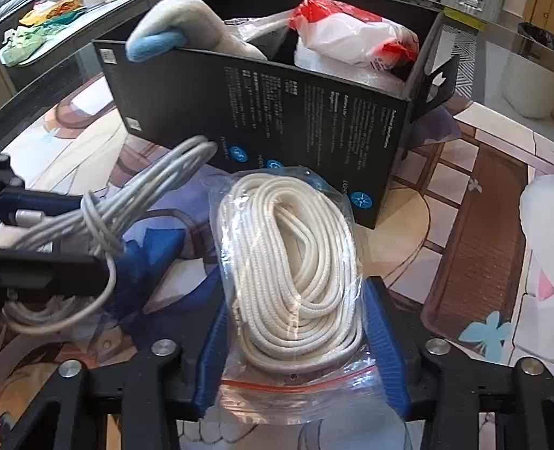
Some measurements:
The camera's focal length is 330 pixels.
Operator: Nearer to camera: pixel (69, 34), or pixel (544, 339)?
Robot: pixel (544, 339)
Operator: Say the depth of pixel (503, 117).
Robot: approx. 20.2 centimeters
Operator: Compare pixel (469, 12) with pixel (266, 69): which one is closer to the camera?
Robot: pixel (266, 69)
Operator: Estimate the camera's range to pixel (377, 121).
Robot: approx. 10.6 centimeters
